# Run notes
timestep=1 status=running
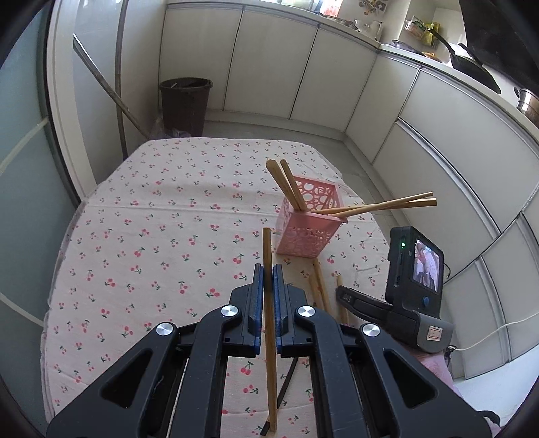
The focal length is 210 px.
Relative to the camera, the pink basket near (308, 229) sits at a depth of 26.8cm.
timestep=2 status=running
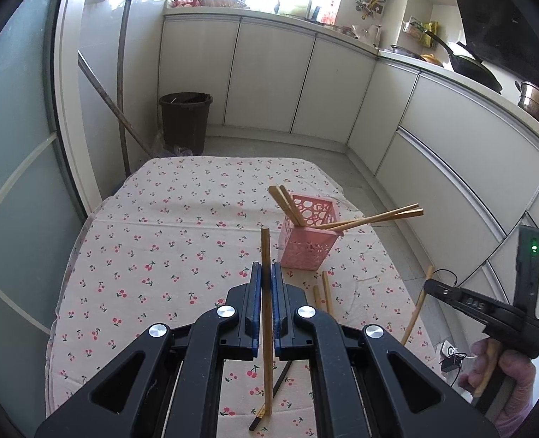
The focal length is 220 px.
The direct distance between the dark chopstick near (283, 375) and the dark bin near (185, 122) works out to 96.2cm.
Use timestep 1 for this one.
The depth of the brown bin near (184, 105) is 75.5cm.
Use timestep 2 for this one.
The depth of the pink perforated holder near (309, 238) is 30.1cm.
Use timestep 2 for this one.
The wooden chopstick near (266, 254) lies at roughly 13.5cm from the camera.
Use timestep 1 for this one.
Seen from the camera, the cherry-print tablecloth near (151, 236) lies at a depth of 28.5cm.
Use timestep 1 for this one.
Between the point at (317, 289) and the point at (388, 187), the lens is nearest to the point at (317, 289).
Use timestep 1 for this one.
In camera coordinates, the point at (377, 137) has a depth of 96.3cm.
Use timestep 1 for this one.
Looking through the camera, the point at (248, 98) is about 103.7cm away.
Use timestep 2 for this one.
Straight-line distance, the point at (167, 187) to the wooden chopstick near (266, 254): 38.2cm.
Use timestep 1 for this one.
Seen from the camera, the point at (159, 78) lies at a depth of 82.7cm.
